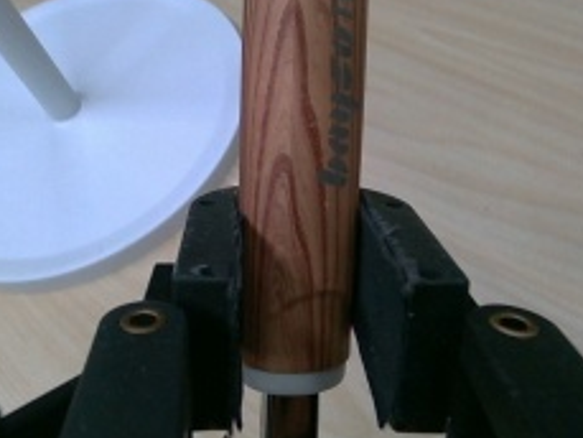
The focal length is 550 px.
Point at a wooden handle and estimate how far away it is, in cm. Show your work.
Position in the image: (304, 34)
Endpoints: (240, 137), (359, 141)
Apparent size = √((359 − 240)² + (141 − 137)²) = 119 px
True size ≈ 2.0 cm
Distance from the camera = focal length × true size / apparent size = 550 × 2.0 / 119 = 9.2 cm
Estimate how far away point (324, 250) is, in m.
0.090
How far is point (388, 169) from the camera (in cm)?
24.9
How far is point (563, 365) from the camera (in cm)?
6.2
